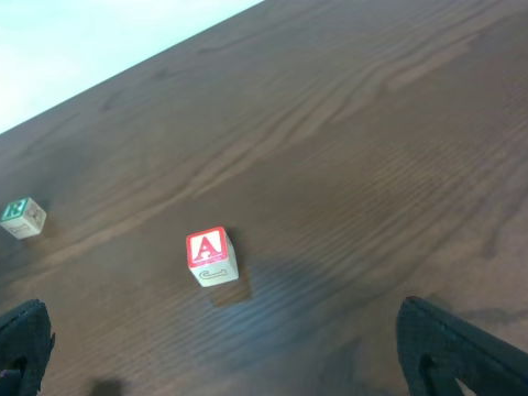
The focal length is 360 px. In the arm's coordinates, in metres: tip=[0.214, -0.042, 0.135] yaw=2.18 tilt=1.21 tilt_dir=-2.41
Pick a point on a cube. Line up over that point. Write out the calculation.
Cube: at (210, 248)
Going straight down, the gripper lands: below the picture
Gap right in the picture ~ -0.044 m
Gap up in the picture ~ 0.111 m
Picture right, in the arm's axes = (cos(yaw), sin(yaw)) = (cos(2.18), sin(2.18)) = (-0.572, 0.820)
Picture up, in the arm's axes = (-sin(yaw), cos(yaw)) = (-0.820, -0.572)
Move = gap right * picture right + gap up * picture up = -0.044 * (-0.572, 0.820) + 0.111 * (-0.820, -0.572) = (-0.066, -0.100) m
Target = tip + move = (0.214, -0.042) + (-0.066, -0.100) = (0.148, -0.142) m
Length of the move = sqrt((-0.066)**2 + (-0.100)**2) = 0.120 m
Lined up already (within 0.02 m)? 0.120 >= 0.02, so no
